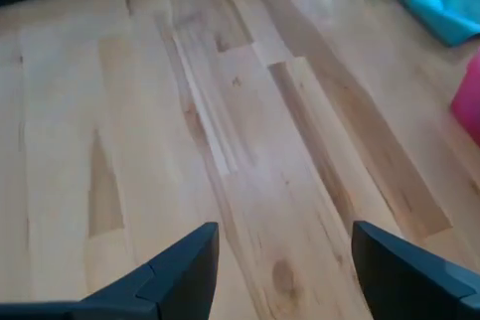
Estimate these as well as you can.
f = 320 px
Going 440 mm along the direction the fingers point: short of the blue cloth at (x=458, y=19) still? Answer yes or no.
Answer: no
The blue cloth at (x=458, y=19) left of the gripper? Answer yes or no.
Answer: no
